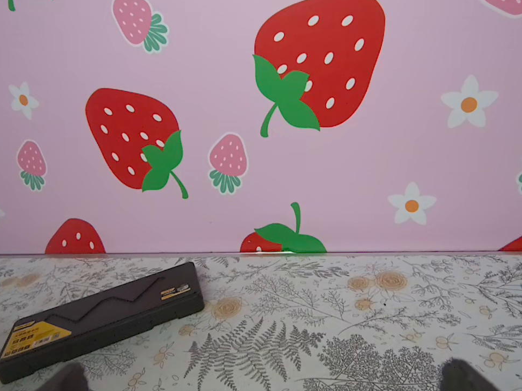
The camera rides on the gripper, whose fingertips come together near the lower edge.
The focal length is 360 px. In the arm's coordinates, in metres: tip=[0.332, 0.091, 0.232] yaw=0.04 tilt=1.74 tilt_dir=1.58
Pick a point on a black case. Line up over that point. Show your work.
Black case: at (121, 312)
Where the gripper would land: below the image
Error right in the image ≈ -0.214 m
Error up in the image ≈ 0.329 m
Image right, in the arm's axes = (cos(yaw), sin(yaw)) = (cos(0.04), sin(0.04)) = (0.999, 0.040)
Image up, in the arm's axes = (-sin(yaw), cos(yaw)) = (-0.040, 0.999)
Move = error right × image right + error up × image up = -0.214 × (0.999, 0.040) + 0.329 × (-0.040, 0.999) = (-0.227, 0.320) m
Target = tip + move = (0.332, 0.091) + (-0.227, 0.320) = (0.105, 0.411) m
Distance to move = √((-0.227)² + 0.320²) = 0.392 m
Lined up before moving (within 0.02 m)? 0.392 ≥ 0.02, so no
